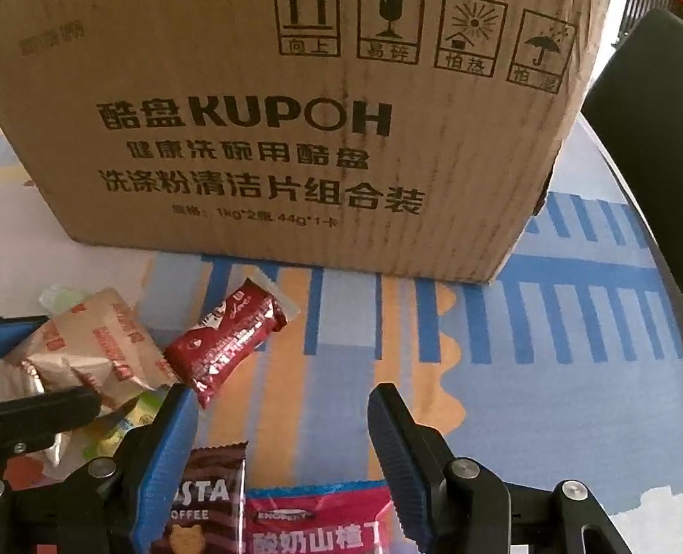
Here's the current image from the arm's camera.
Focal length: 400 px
As seen in the photo, which lies farther from the camera: the spot at pixel (62, 369) or the spot at pixel (109, 471)? Answer in a sentence.
In terms of distance to the camera, between the spot at pixel (62, 369) and the spot at pixel (109, 471) the larger belongs to the spot at pixel (62, 369).

Which is at a greater distance from the camera, the spot at pixel (535, 289) or the spot at pixel (72, 123)? Answer in a sentence.
Of the spot at pixel (535, 289) and the spot at pixel (72, 123), the one farther from the camera is the spot at pixel (535, 289).

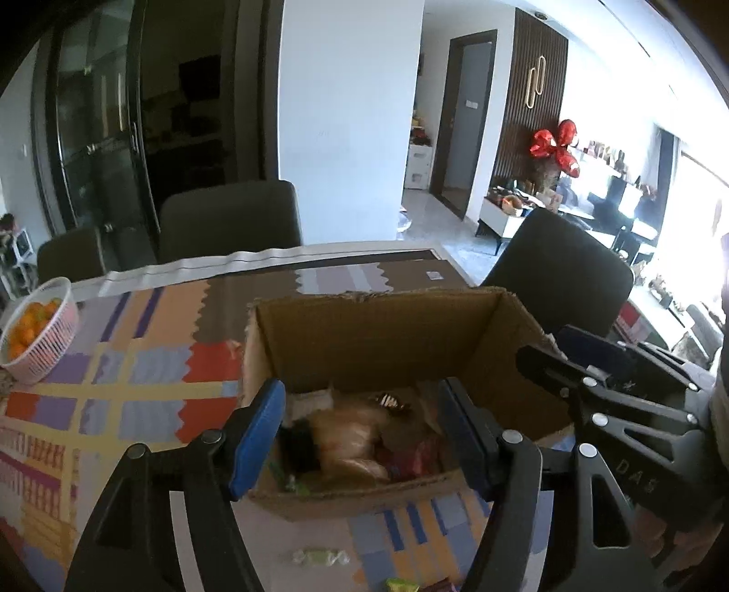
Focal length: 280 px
As seen in the photo, which lies farther from the camera: the spot at pixel (568, 429) or the spot at pixel (303, 159)? Answer in a sentence.
In terms of distance to the camera, between the spot at pixel (568, 429) and the spot at pixel (303, 159) the larger belongs to the spot at pixel (303, 159).

Which is at a greater distance from the camera, the spot at pixel (292, 310) or the spot at pixel (308, 243)? Answer in a sentence.
Of the spot at pixel (292, 310) and the spot at pixel (308, 243), the one farther from the camera is the spot at pixel (308, 243).

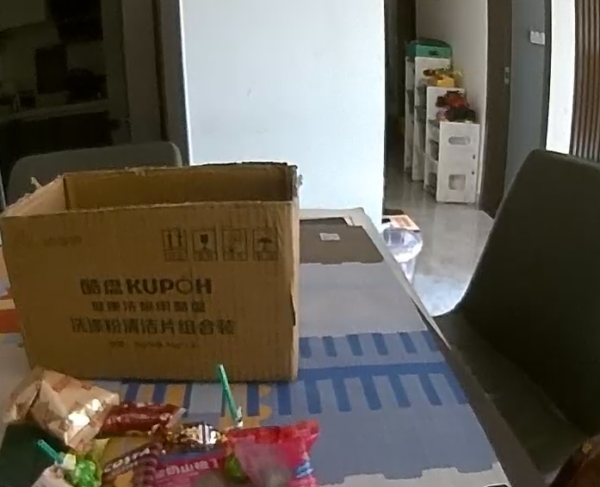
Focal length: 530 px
As seen in the photo, which lies farther from the camera: the spot at pixel (188, 394) or the spot at pixel (484, 205)? Answer in a sentence.
In terms of distance to the camera, between the spot at pixel (188, 394) and the spot at pixel (484, 205) the larger belongs to the spot at pixel (484, 205).

Which is at a greater distance from the camera, the spot at pixel (547, 33) or the spot at pixel (287, 152)? Answer in a sentence.
Of the spot at pixel (547, 33) and the spot at pixel (287, 152), the one farther from the camera is the spot at pixel (547, 33).

